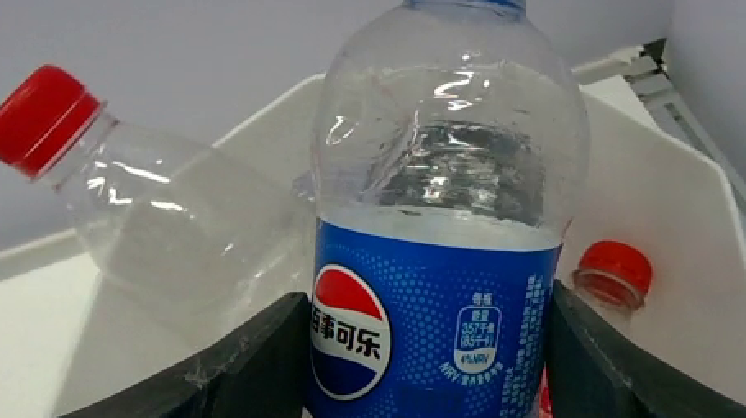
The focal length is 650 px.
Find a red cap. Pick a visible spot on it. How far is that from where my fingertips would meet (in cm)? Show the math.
Where the fingertips would meet: pixel (428, 305), depth ≈ 14.9 cm
Red cap: pixel (48, 110), depth ≈ 17.4 cm
Forward = object depth − fingertip depth = 17.4 − 14.9 = 2.5 cm
Right of the fingertips ≈ -10.4 cm
Down from the fingertips ≈ -4.9 cm
Straight-line distance = √(forward² + right² + down²) = √(2.5² + (-10.4)² + (-4.9)²) = 11.8 cm
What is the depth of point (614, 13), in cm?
61.3
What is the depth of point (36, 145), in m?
0.174
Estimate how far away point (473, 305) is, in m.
0.124
